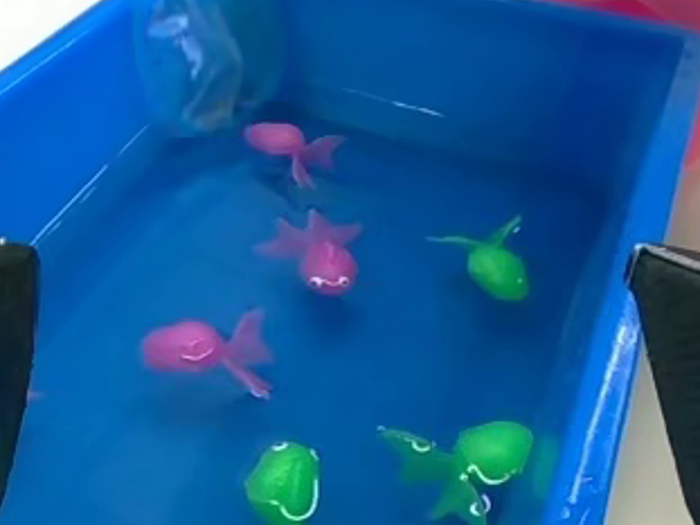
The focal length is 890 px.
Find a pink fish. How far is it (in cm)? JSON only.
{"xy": [190, 345], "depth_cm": 26.1}
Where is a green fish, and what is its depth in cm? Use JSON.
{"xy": [280, 487], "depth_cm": 21.8}
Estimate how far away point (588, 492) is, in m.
0.17
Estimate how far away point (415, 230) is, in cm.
32.0
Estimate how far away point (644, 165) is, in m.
0.26
